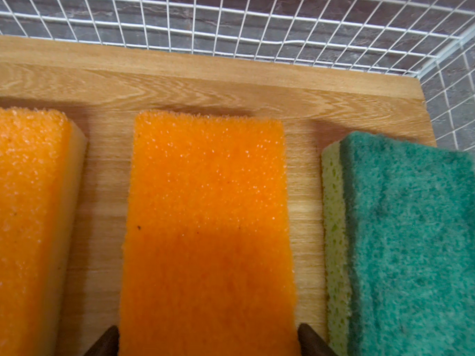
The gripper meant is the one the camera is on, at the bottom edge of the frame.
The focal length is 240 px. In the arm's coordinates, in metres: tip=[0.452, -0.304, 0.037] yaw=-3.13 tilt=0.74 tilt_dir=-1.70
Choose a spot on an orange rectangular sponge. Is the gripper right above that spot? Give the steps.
Orange rectangular sponge: at (210, 347)
Spot straight below the gripper: (206, 340)
Error right in the picture ≈ -0.001 m
Error up in the picture ≈ 0.001 m
Picture right, in the arm's axes = (cos(yaw), sin(yaw)) = (cos(-3.13), sin(-3.13)) = (-1.000, -0.012)
Picture up, in the arm's axes = (-sin(yaw), cos(yaw)) = (0.012, -1.000)
Move = error right · picture right + error up · picture up = -0.001 · (-1.000, -0.012) + 0.001 · (0.012, -1.000) = (0.001, -0.001) m
New position = tip + move = (0.452, -0.304) + (0.001, -0.001) = (0.453, -0.305) m
Distance to move = √(0.001² + (-0.001)²) = 0.001 m
Lined up (within 0.02 m)? 0.001 < 0.02, so yes
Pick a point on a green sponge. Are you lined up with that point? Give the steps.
Green sponge: at (414, 325)
Spot straight below the gripper: (206, 340)
Error right in the picture ≈ 0.083 m
Error up in the picture ≈ 0.004 m
Picture right, in the arm's axes = (cos(yaw), sin(yaw)) = (cos(-3.13), sin(-3.13)) = (-1.000, -0.012)
Picture up, in the arm's axes = (-sin(yaw), cos(yaw)) = (0.012, -1.000)
Move = error right · picture right + error up · picture up = 0.083 · (-1.000, -0.012) + 0.004 · (0.012, -1.000) = (-0.083, -0.005) m
New position = tip + move = (0.452, -0.304) + (-0.083, -0.005) = (0.369, -0.309) m
Distance to move = √((-0.083)² + (-0.005)²) = 0.083 m
Lined up (within 0.02 m)? 0.083 ≥ 0.02, so no
